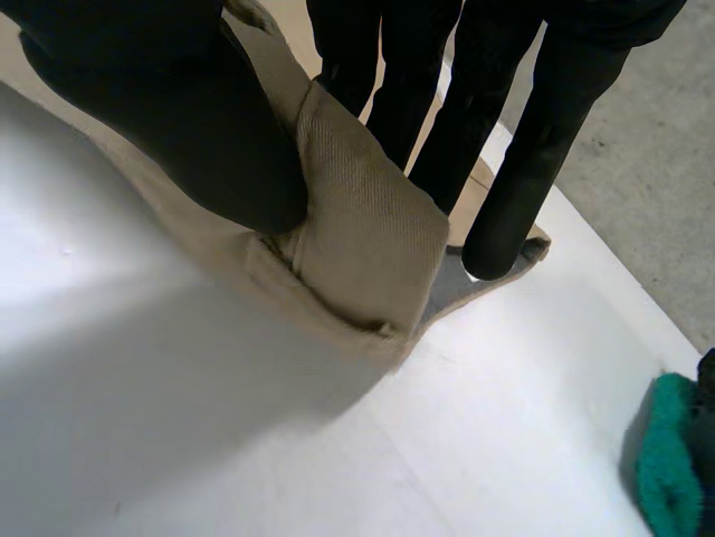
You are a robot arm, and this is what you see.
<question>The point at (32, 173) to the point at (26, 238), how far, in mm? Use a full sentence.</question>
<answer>Going straight from the point at (32, 173) to the point at (26, 238) covers 32 mm.</answer>
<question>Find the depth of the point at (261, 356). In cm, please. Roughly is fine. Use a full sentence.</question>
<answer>The point at (261, 356) appears at a camera distance of 18 cm.</answer>
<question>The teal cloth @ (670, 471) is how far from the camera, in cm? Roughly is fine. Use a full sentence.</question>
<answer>From where the picture was taken, the teal cloth @ (670, 471) is about 26 cm away.</answer>
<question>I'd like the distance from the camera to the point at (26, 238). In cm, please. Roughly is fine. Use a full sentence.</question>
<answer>Looking through the camera, the point at (26, 238) is about 15 cm away.</answer>
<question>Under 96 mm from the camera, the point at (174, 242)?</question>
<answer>Nope.</answer>
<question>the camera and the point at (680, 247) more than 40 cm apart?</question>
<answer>Yep.</answer>
